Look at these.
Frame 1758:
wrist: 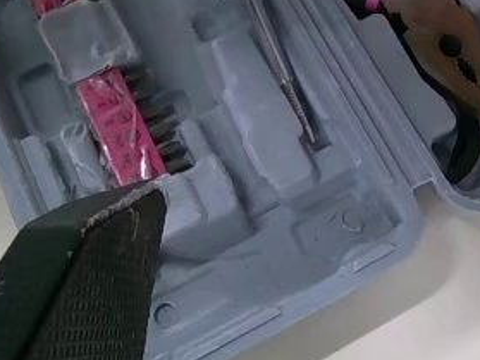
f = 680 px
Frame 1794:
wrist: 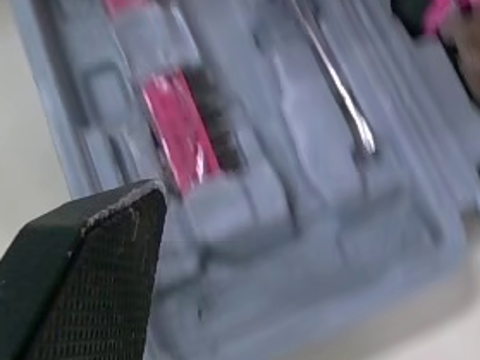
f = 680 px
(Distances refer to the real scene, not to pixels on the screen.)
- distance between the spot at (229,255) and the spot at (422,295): 6.8 centimetres
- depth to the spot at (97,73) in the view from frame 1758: 24.8 centimetres
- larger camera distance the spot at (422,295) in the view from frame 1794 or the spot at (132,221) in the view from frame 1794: The spot at (422,295) in the view from frame 1794
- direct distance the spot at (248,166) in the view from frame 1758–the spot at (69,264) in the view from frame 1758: 16.5 centimetres
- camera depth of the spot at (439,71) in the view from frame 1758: 23.0 centimetres
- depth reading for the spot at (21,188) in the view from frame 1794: 27.0 centimetres
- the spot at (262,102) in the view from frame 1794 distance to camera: 25.5 centimetres
